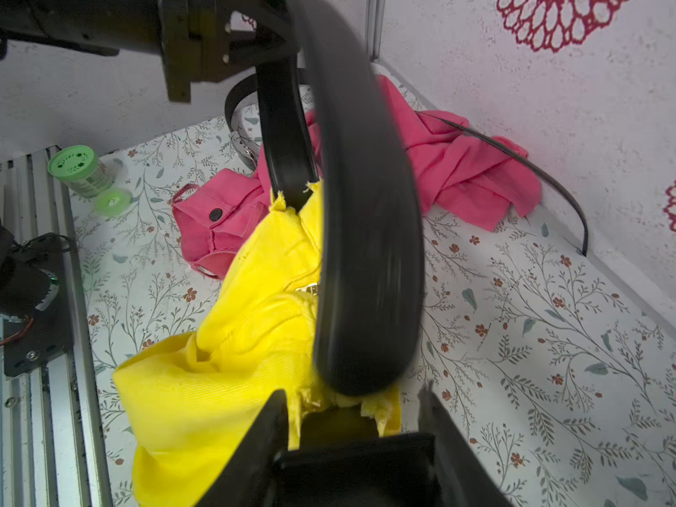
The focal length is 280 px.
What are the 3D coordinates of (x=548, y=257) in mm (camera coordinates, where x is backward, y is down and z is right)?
(-451, 6, 351)

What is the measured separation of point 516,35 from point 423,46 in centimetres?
21.9

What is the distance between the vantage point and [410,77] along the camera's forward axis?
687mm

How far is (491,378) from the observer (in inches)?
14.62

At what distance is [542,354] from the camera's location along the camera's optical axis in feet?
1.25

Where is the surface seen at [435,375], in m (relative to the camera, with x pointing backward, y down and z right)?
(-0.376, 0.153, 0.132)

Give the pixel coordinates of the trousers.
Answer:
(224, 351)

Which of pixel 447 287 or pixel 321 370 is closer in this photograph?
pixel 321 370

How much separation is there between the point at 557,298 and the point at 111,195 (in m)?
0.76

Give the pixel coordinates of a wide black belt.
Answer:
(369,220)

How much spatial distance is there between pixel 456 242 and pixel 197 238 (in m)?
0.42

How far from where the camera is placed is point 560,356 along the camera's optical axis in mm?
381

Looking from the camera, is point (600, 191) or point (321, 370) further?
point (600, 191)

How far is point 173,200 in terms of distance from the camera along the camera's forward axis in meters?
0.45

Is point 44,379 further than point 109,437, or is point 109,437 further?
point 44,379

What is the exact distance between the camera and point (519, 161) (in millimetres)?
477

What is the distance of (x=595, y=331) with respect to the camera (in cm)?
39.4

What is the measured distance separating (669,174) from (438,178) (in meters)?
0.30

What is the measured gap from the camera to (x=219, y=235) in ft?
1.40
